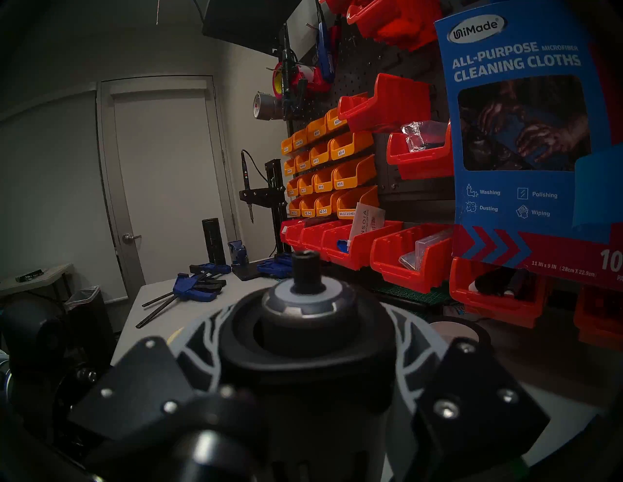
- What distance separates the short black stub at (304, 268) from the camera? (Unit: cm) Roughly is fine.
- 9 centimeters
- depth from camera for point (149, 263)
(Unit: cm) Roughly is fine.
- 208 centimeters
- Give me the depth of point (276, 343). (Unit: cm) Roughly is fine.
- 8 centimeters
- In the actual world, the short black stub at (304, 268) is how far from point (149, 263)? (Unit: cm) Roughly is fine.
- 249 centimeters
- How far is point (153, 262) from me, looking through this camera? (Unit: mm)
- 2093 millimeters
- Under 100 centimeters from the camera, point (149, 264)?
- nope
